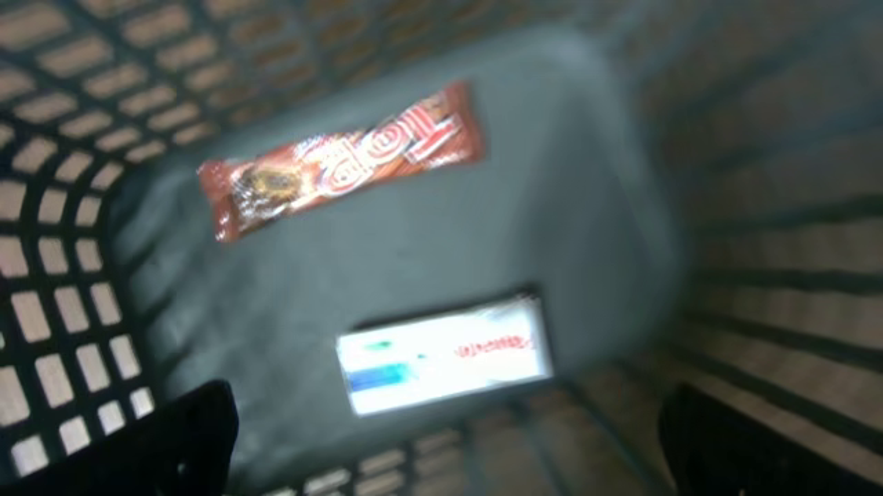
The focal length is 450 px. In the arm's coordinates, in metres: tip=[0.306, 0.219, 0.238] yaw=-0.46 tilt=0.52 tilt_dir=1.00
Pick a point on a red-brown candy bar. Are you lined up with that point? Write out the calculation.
Red-brown candy bar: pixel (338, 157)
Spot straight below the gripper: (421, 319)
Gap right in the picture ≈ -0.058 m
Gap up in the picture ≈ 0.108 m
Picture right, in the arm's axes = (cos(yaw), sin(yaw)) = (cos(-0.46), sin(-0.46)) = (0.896, -0.444)
Picture up, in the arm's axes = (-sin(yaw), cos(yaw)) = (0.444, 0.896)
Move = gap right × picture right + gap up × picture up = -0.058 × (0.896, -0.444) + 0.108 × (0.444, 0.896) = (-0.004, 0.123) m
New position = tip + move = (0.306, 0.219) + (-0.004, 0.123) = (0.302, 0.342) m
Distance to move = √((-0.004)² + 0.123²) = 0.123 m
Lined up (within 0.02 m)? 0.123 ≥ 0.02, so no
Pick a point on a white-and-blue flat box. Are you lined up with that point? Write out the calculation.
White-and-blue flat box: pixel (444, 353)
Spot straight below the gripper: (421, 319)
Gap right in the picture ≈ 0.015 m
Gap up in the picture ≈ -0.022 m
Picture right, in the arm's axes = (cos(yaw), sin(yaw)) = (cos(-0.46), sin(-0.46)) = (0.896, -0.444)
Picture up, in the arm's axes = (-sin(yaw), cos(yaw)) = (0.444, 0.896)
Move = gap right × picture right + gap up × picture up = 0.015 × (0.896, -0.444) + (-0.022) × (0.444, 0.896) = (0.004, -0.026) m
New position = tip + move = (0.306, 0.219) + (0.004, -0.026) = (0.310, 0.193) m
Distance to move = √(0.004² + (-0.026)²) = 0.026 m
Lined up (within 0.02 m)? 0.026 ≥ 0.02, so no
